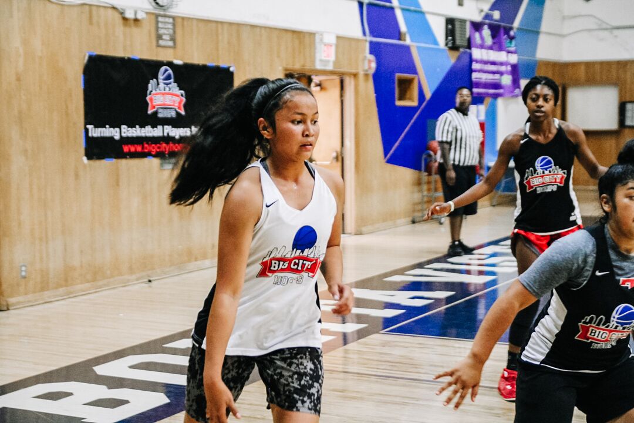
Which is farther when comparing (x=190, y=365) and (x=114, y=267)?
(x=114, y=267)

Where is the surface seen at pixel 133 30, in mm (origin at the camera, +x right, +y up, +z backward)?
(-1734, 1712, -8367)

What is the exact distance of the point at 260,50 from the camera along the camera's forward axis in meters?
9.94

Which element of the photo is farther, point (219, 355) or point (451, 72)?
point (451, 72)

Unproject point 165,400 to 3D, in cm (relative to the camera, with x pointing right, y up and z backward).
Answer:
(-81, -101, -473)

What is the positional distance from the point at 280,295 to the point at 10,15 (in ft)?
17.4

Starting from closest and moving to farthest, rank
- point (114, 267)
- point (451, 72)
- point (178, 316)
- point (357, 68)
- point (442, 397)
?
point (442, 397), point (178, 316), point (114, 267), point (357, 68), point (451, 72)

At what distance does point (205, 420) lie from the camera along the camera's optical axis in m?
2.78

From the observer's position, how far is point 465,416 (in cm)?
441

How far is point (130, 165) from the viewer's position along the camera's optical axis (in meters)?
8.42

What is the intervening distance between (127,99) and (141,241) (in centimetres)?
137

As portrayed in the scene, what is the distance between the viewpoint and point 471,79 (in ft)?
48.0

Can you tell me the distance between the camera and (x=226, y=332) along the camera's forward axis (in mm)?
2602

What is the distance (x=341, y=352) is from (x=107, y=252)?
3328mm

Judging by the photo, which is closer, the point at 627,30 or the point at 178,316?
the point at 178,316

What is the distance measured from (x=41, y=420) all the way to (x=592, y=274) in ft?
9.61

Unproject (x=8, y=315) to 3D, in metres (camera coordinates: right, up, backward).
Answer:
(-2.46, -0.83, -7.05)

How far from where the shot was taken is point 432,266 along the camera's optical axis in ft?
30.0

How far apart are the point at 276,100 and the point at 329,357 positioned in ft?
10.0

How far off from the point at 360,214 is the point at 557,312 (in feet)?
29.8

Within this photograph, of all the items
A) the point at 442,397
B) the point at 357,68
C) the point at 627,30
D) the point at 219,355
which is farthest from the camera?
the point at 627,30

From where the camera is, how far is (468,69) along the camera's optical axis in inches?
574

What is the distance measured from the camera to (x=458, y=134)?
10.4 metres
